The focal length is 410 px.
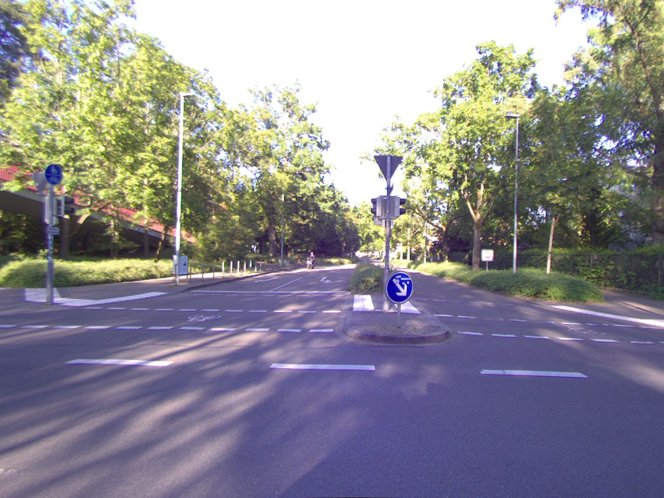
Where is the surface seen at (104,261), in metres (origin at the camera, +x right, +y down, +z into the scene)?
(-10.46, 0.54, 19.52)

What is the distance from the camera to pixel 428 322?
836 centimetres

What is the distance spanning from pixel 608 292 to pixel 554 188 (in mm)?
5444

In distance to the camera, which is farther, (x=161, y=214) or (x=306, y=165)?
(x=306, y=165)

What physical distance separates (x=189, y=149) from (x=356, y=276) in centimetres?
1381

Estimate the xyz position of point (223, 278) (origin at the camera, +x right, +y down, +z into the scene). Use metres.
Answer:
(-5.65, 1.50, 21.71)

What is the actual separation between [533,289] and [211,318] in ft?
42.9

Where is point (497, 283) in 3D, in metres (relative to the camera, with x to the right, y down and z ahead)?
(7.90, 1.59, 18.99)

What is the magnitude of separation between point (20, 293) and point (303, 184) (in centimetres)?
3673

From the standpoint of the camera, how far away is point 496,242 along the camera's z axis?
1625 inches

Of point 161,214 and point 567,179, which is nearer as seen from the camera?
point 567,179

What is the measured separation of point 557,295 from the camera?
15.6 metres

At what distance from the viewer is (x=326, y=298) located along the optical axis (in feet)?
43.4

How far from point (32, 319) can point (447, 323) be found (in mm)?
9165

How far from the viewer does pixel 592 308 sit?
509 inches

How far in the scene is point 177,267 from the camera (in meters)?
19.8

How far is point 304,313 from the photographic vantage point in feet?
34.4

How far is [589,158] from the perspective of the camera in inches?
621

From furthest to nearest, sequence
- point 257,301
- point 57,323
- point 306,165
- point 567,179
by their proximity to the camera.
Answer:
point 306,165
point 567,179
point 257,301
point 57,323

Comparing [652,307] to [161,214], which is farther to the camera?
[161,214]

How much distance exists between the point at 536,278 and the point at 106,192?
20.3m

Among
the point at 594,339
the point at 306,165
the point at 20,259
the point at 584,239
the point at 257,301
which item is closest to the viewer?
the point at 594,339

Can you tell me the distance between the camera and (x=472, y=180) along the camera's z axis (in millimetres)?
28344
